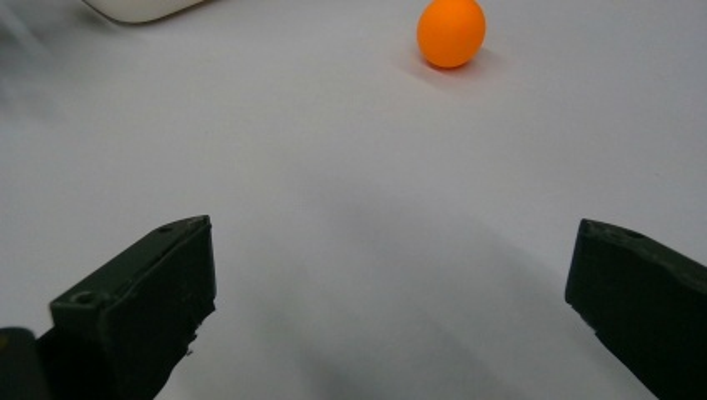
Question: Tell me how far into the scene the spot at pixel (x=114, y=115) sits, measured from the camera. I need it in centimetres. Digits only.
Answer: 21.1

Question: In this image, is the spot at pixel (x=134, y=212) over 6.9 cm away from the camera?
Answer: yep

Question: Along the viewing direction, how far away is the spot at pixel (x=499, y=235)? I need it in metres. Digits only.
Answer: 0.151

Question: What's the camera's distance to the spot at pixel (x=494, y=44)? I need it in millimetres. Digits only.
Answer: 242

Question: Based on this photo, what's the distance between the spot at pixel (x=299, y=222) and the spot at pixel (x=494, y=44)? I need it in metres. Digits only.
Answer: 0.184

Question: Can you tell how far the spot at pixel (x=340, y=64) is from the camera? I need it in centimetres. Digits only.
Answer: 23.4

